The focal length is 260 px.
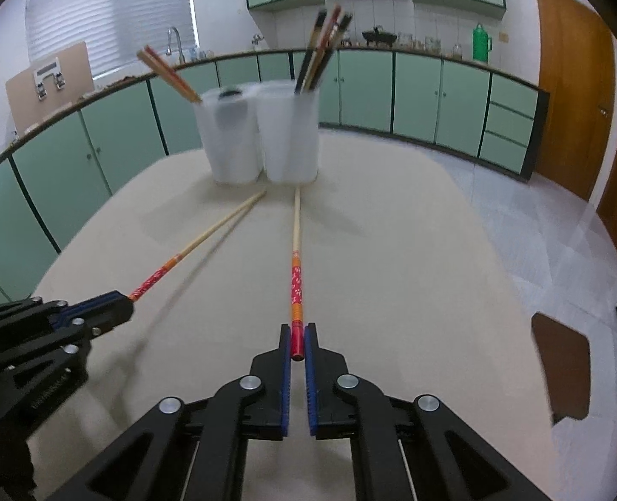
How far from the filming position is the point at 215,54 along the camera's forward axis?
5.749ft

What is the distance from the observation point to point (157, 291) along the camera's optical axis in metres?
0.198

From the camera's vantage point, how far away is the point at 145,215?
29.5 centimetres

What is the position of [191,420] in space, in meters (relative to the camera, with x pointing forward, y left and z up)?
(0.058, 0.034, -0.049)

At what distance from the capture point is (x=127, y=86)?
942 mm

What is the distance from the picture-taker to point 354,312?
0.177m

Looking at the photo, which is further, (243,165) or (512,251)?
(512,251)

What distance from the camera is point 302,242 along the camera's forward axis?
0.235 metres

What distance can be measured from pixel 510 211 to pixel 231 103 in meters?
1.550

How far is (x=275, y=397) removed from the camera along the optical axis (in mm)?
70

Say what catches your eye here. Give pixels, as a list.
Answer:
- chrome sink tap (179, 44)

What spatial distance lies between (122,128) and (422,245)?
1529mm

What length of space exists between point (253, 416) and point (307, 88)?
0.879 feet

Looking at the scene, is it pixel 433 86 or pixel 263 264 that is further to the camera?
pixel 433 86

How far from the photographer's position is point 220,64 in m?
1.358

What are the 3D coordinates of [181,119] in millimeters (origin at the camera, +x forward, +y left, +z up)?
(1332, 770, 825)

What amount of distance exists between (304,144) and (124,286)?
24.3 cm

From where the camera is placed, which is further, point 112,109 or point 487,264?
point 112,109
